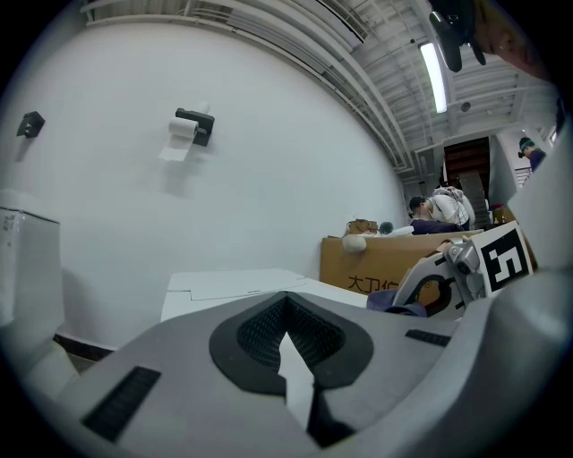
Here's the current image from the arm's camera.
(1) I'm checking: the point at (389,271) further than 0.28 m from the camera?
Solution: yes
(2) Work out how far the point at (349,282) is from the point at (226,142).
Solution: 0.929 m
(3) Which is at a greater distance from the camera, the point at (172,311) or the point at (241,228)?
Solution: the point at (241,228)
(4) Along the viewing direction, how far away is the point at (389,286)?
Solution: 0.462 m
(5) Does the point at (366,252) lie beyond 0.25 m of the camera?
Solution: yes
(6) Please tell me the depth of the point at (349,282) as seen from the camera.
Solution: 0.637 m
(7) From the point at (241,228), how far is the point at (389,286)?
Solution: 0.691 m
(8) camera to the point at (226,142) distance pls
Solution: 0.556 m
